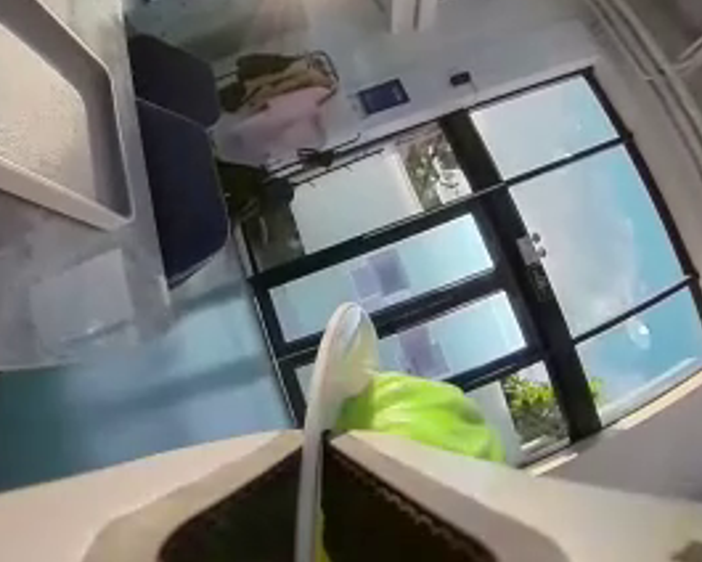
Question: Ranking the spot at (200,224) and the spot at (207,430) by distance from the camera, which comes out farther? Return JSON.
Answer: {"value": "spot at (207,430)"}

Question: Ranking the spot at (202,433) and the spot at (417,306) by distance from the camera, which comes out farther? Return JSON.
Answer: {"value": "spot at (417,306)"}

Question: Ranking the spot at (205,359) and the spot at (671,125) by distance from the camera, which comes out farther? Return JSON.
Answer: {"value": "spot at (671,125)"}

